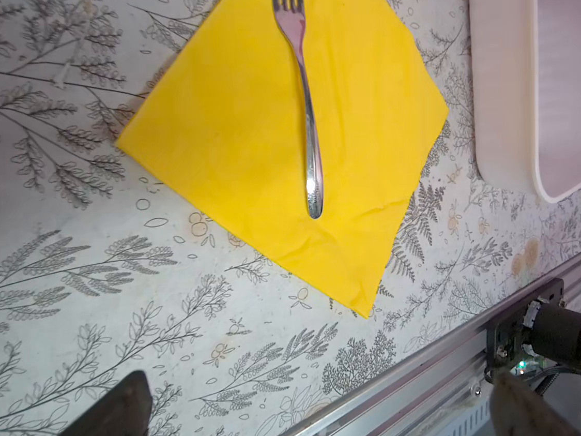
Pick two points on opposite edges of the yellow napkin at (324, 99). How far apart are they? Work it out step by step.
Real size ≈ 19.7 cm
Endpoints: (210, 13), (419, 172)
Size in pixels = √((419 − 210)² + (172 − 13)²) = 263 px
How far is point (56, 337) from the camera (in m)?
0.16
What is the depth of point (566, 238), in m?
0.53
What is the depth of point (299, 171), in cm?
23.1
